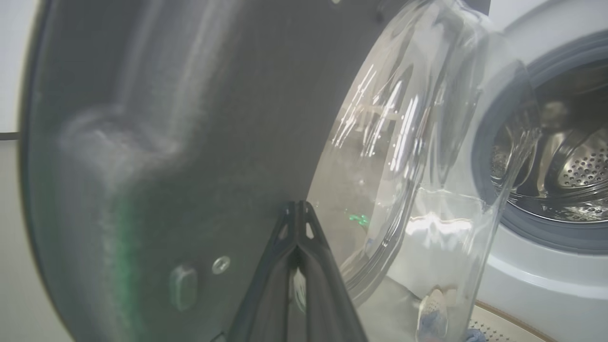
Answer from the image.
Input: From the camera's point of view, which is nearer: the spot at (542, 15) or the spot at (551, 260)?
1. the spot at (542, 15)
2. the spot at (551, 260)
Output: 1.
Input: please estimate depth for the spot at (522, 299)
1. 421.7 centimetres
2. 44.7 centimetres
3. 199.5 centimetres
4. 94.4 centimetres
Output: 2.
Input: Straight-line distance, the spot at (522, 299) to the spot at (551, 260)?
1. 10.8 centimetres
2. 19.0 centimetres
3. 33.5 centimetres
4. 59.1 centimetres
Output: 1.
